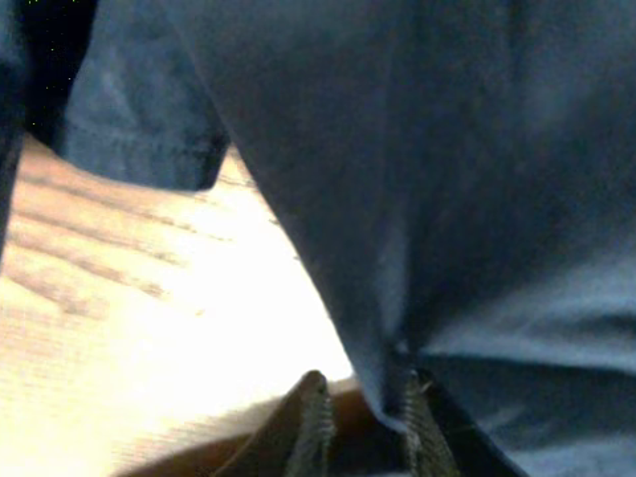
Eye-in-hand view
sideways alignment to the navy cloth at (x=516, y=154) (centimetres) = 4.9 to the right
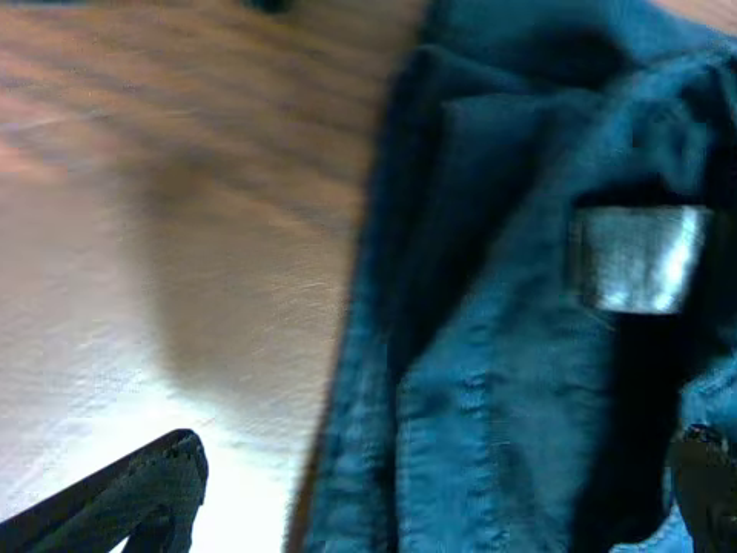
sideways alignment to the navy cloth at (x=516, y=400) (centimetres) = 2.8 to the right
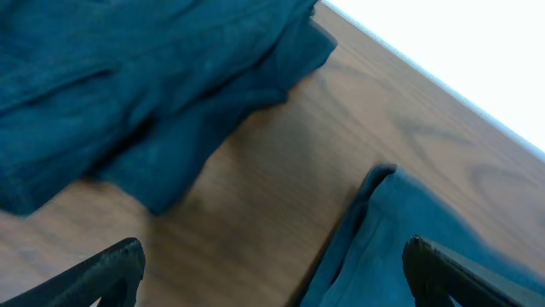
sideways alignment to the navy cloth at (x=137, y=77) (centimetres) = 6.0 to the left
